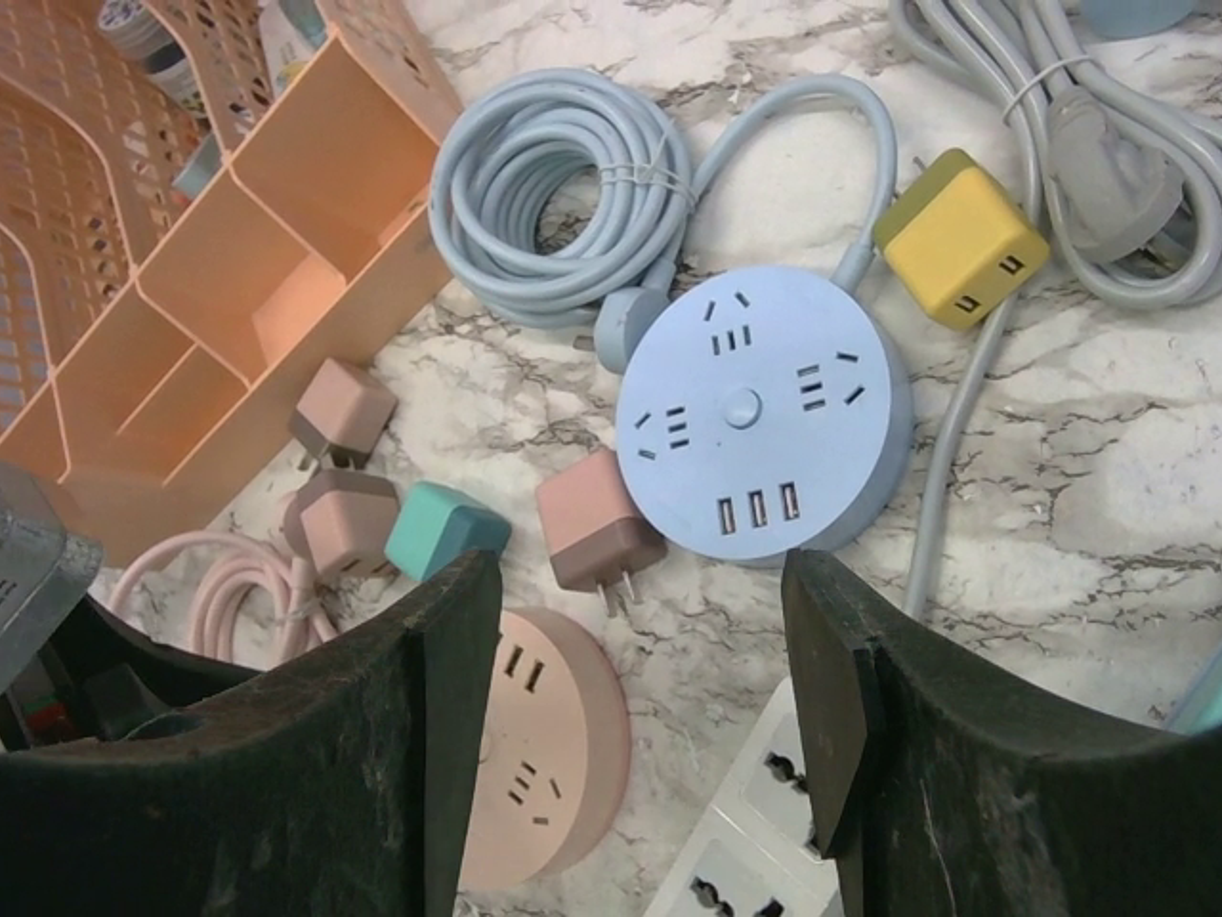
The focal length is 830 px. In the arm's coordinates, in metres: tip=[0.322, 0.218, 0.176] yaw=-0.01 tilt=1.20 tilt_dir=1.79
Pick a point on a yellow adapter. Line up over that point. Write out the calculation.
Yellow adapter: pixel (965, 249)
Spot straight below the gripper: (889, 622)
Offset right in the picture ≈ 0.043 m
Offset up in the picture ≈ 0.112 m
Picture right, in the arm's axes = (cos(yaw), sin(yaw)) = (cos(-0.01), sin(-0.01)) = (1.000, -0.010)
Picture up, in the arm's axes = (-sin(yaw), cos(yaw)) = (0.010, 1.000)
Move = offset right × picture right + offset up × picture up = 0.043 × (1.000, -0.010) + 0.112 × (0.010, 1.000) = (0.044, 0.112) m
New position = tip + move = (0.322, 0.218) + (0.044, 0.112) = (0.366, 0.330) m
Distance to move = √(0.044² + 0.112²) = 0.120 m
Lined up before moving (within 0.02 m)? 0.120 ≥ 0.02, so no
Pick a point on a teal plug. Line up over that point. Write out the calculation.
Teal plug: pixel (447, 524)
Spot straight below the gripper: (889, 622)
Offset right in the picture ≈ -0.180 m
Offset up in the picture ≈ 0.047 m
Picture right, in the arm's axes = (cos(yaw), sin(yaw)) = (cos(-0.01), sin(-0.01)) = (1.000, -0.010)
Picture up, in the arm's axes = (-sin(yaw), cos(yaw)) = (0.010, 1.000)
Move = offset right × picture right + offset up × picture up = -0.180 × (1.000, -0.010) + 0.047 × (0.010, 1.000) = (-0.180, 0.049) m
New position = tip + move = (0.322, 0.218) + (-0.180, 0.049) = (0.142, 0.267) m
Distance to move = √((-0.180)² + 0.049²) = 0.187 m
Lined up before moving (within 0.02 m)? 0.187 ≥ 0.02, so no
